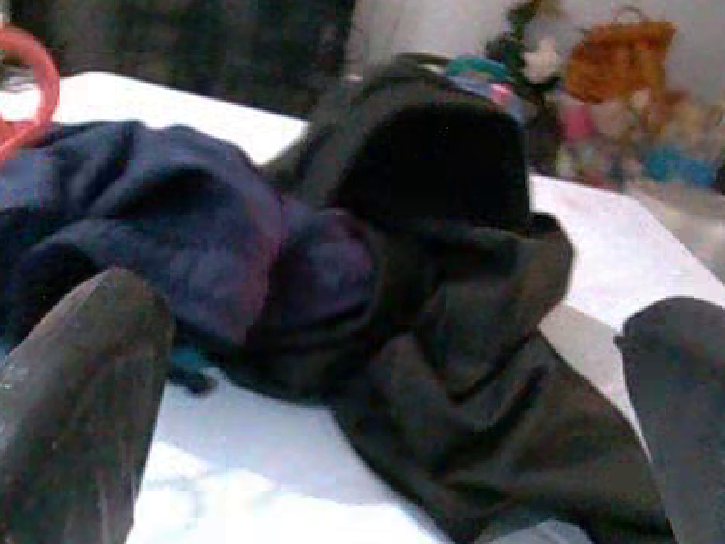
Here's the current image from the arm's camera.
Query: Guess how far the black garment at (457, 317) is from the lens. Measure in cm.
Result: about 32.1 cm
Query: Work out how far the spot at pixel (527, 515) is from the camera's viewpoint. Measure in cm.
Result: about 30.7 cm
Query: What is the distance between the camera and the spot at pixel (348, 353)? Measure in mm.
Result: about 335 mm
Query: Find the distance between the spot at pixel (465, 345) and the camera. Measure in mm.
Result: about 315 mm
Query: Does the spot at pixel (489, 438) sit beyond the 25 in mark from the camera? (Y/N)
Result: N
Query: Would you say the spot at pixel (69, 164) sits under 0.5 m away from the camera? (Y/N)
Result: Y
